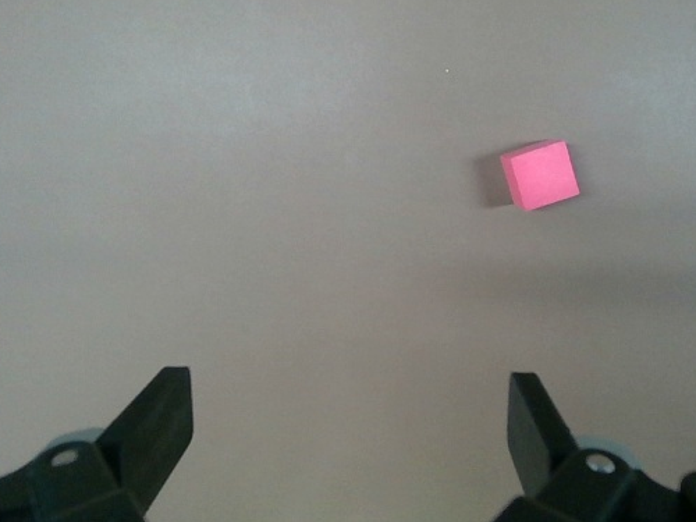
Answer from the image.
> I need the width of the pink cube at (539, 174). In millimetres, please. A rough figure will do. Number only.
67
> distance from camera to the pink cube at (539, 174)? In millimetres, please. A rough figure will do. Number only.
565
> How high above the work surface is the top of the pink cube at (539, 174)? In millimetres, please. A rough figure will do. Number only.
57
